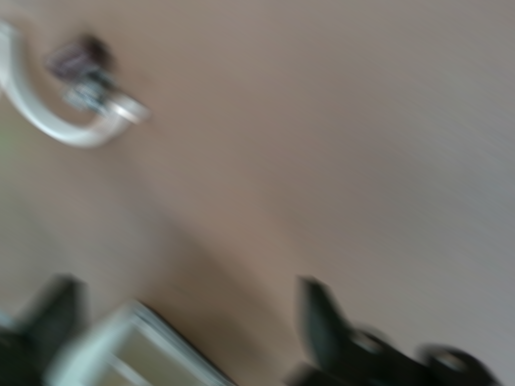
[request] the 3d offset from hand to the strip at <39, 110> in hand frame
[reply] 0.202 metres to the left, 0.095 metres up, 0.292 metres forward
